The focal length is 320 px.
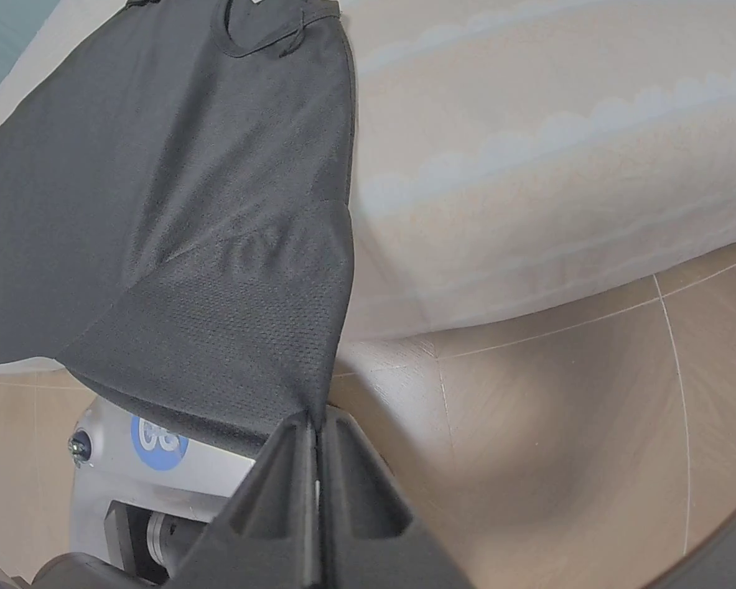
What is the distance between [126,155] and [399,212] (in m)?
0.188

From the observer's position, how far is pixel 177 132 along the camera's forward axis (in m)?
0.153

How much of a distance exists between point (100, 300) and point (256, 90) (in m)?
0.159

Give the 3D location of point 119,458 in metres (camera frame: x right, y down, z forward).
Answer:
(-0.289, 0.213, 0.302)

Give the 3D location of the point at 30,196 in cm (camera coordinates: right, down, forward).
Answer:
(-31.3, -8.2, 19.0)

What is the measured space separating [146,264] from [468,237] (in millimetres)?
166

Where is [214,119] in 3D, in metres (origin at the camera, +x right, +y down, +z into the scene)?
(-0.087, -0.100, 0.154)

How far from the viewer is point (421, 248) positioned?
154 millimetres

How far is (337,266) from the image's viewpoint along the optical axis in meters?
0.119

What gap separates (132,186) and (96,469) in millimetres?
392

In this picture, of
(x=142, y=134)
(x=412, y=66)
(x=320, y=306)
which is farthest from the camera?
(x=142, y=134)

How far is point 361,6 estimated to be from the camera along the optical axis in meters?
0.156

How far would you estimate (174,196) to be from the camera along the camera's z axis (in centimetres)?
15.0

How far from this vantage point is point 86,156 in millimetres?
181

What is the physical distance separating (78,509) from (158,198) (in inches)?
19.69

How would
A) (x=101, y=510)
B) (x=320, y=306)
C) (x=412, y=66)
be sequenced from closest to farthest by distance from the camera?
(x=320, y=306) → (x=412, y=66) → (x=101, y=510)

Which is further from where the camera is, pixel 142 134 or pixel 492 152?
pixel 142 134

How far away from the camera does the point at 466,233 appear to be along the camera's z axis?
0.149 metres

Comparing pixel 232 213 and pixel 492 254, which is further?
pixel 492 254

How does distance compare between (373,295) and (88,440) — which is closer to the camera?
(373,295)

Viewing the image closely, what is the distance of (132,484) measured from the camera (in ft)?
0.965

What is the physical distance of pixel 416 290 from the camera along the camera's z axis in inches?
7.28

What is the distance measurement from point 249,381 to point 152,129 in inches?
6.91
